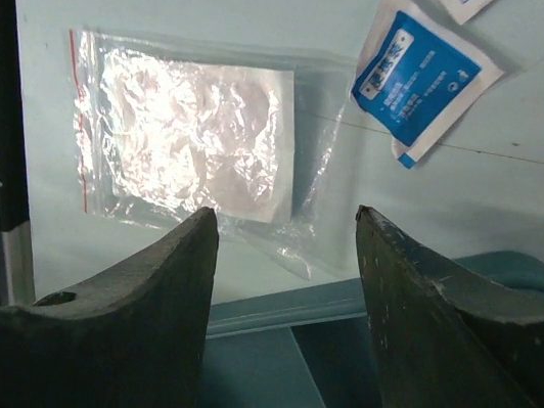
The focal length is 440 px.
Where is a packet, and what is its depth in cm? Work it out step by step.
Pixel: (425, 75)
Edges: (368, 36), (455, 120)
Apparent size = √((455 - 368)² + (120 - 36)²) = 121 px
True size ≈ 4.4 cm
Depth = focal length × true size / apparent size = 440 × 4.4 / 121 = 16.0 cm
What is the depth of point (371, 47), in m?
0.160
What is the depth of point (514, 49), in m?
0.147
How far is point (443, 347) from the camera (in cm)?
6.4
